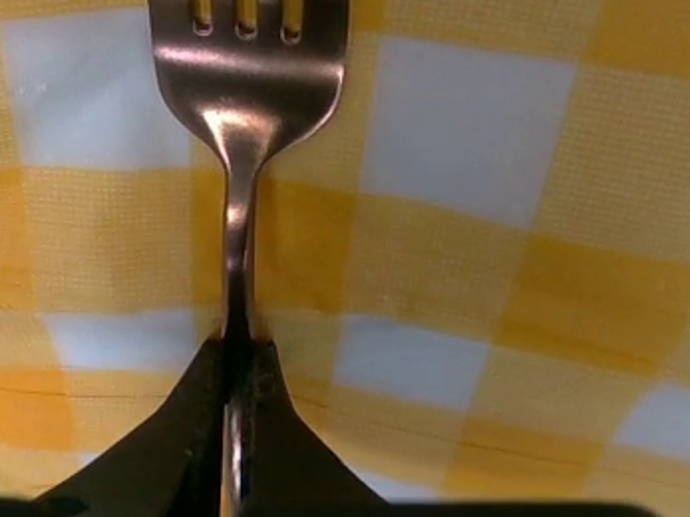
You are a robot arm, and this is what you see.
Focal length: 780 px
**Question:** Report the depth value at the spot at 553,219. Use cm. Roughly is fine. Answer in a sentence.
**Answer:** The spot at 553,219 has a depth from the camera of 12 centimeters.

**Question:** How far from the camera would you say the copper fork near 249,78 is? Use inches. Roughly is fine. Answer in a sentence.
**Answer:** From where the picture was taken, the copper fork near 249,78 is about 4 inches away.

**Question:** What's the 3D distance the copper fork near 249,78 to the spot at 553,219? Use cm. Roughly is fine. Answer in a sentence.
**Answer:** The spot at 553,219 lies at a distance from the copper fork near 249,78 of about 5 centimeters.

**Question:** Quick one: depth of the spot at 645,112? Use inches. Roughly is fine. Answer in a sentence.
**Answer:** The spot at 645,112 lies at roughly 4 inches from the camera.

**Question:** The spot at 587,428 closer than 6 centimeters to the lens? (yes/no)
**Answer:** no

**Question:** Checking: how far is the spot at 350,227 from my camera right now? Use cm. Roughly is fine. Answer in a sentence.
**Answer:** The camera sees the spot at 350,227 at a depth of 13 centimeters.

